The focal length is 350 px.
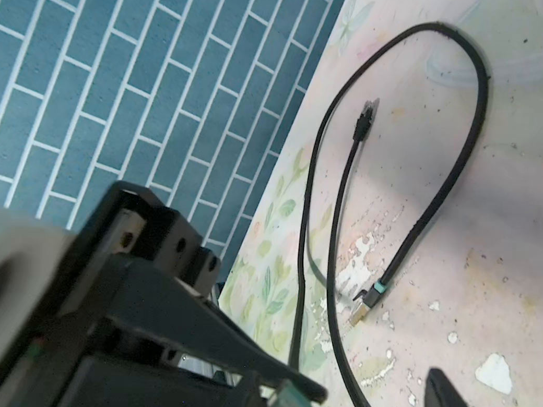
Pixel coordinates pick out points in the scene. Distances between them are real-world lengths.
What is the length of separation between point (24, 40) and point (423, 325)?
612 millimetres

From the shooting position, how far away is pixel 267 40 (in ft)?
2.015

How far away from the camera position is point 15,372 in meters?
0.109

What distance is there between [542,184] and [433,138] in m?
0.104

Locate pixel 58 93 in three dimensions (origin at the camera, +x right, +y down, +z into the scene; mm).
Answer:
(-300, -151, 574)

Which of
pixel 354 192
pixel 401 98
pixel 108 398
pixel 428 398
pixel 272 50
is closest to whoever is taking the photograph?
pixel 428 398

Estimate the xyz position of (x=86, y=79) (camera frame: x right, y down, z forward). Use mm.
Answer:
(-265, -174, 576)

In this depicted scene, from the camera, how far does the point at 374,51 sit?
41.3 cm

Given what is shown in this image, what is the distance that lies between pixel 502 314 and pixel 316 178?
0.961 ft

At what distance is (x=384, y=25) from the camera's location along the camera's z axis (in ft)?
1.343

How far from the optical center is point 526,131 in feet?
0.639

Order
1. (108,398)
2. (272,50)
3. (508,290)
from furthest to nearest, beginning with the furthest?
(272,50) > (508,290) > (108,398)

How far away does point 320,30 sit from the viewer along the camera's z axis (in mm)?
627

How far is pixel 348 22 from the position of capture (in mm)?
520

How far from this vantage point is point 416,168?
0.912 feet

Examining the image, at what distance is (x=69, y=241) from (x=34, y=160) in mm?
553

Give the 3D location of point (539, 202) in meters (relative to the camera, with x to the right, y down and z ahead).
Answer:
(0.152, 0.000, 0.176)

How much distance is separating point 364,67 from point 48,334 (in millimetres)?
404

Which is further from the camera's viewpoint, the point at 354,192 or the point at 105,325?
the point at 354,192

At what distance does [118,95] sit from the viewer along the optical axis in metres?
0.591

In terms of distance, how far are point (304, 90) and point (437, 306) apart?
50.7 cm

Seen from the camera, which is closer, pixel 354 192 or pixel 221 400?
pixel 221 400

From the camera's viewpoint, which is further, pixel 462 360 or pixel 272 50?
pixel 272 50
